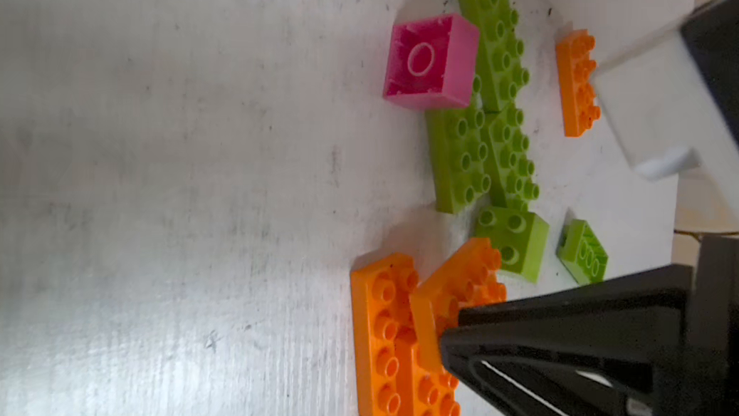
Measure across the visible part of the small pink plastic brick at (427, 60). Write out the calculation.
Physical size: about 3.6 cm
Opposite edges: (389, 56), (474, 66)
Size in pixels = sqrt((474 - 389)^2 + (66 - 56)^2) = 86 px
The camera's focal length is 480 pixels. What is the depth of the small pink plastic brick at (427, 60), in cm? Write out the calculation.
Depth = focal length * physical size / size in pixels = 480 * 3.6 / 86 = 20.1 cm
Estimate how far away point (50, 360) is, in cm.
12.7
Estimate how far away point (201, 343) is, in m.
0.156
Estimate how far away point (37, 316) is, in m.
0.124
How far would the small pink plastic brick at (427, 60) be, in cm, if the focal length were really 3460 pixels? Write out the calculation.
Depth = focal length * physical size / size in pixels = 3460 * 3.6 / 86 = 144.8 cm
